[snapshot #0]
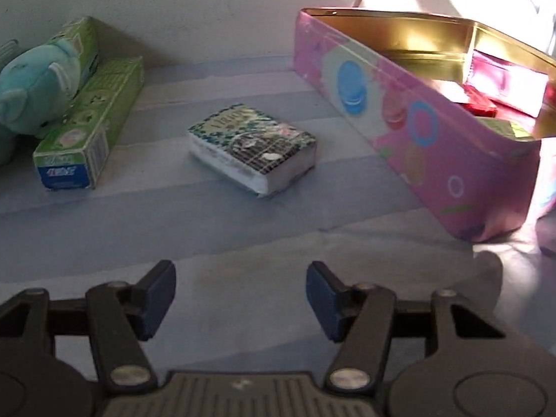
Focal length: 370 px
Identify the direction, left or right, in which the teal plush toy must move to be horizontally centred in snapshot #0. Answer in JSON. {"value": "right"}
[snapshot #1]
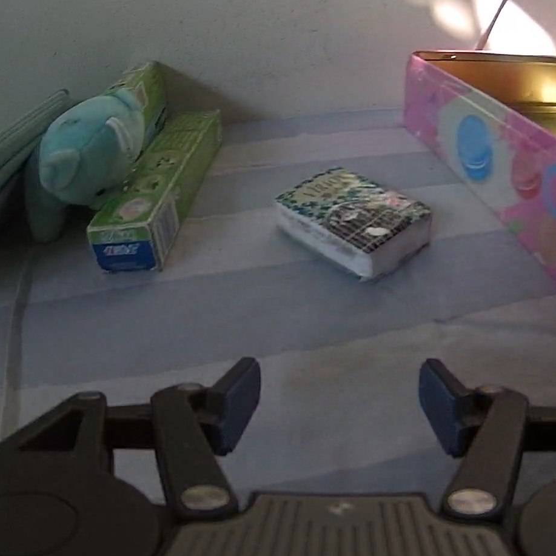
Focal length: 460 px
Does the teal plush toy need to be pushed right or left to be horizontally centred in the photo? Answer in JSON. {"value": "right"}
